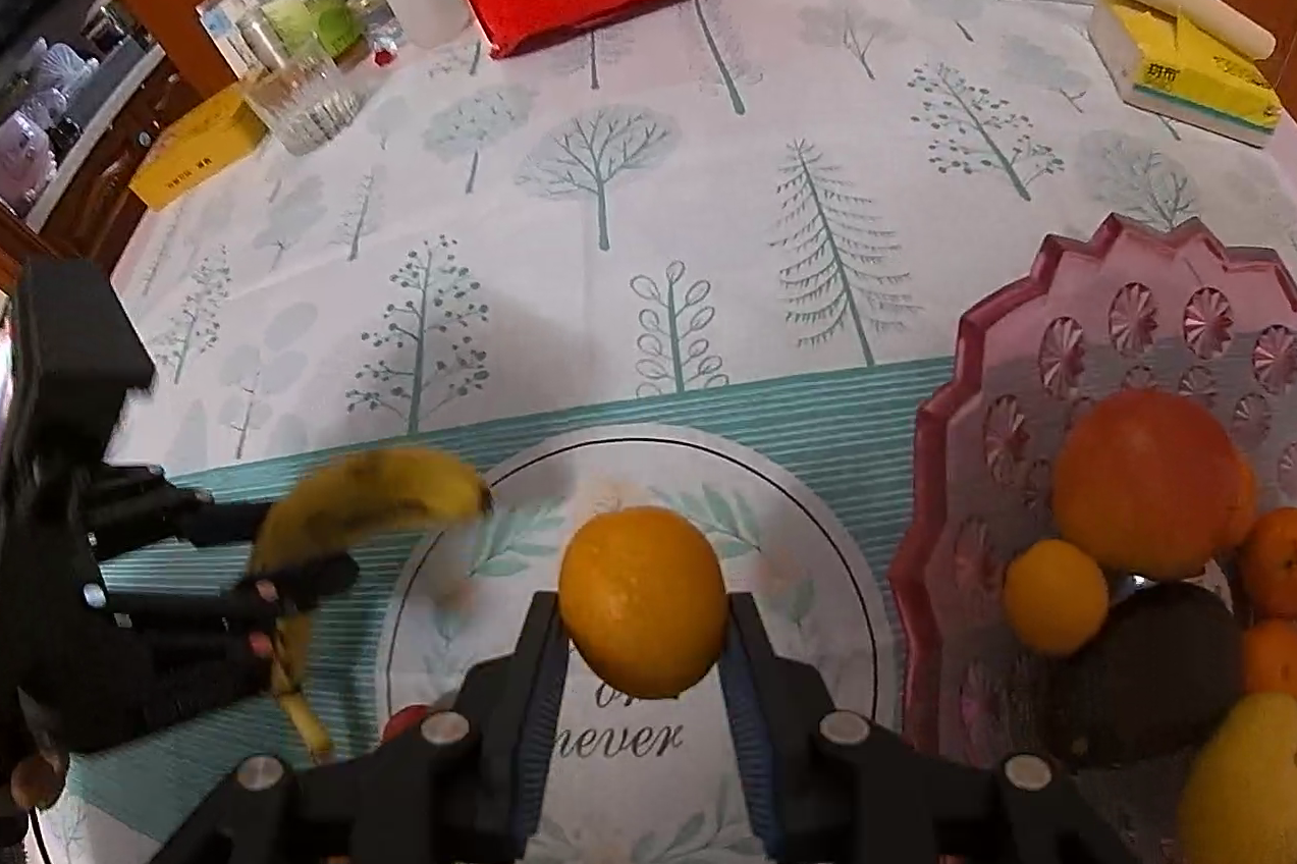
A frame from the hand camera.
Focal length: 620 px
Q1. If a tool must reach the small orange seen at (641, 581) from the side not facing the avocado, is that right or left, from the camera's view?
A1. left

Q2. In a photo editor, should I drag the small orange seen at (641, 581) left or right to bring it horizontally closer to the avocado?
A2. right

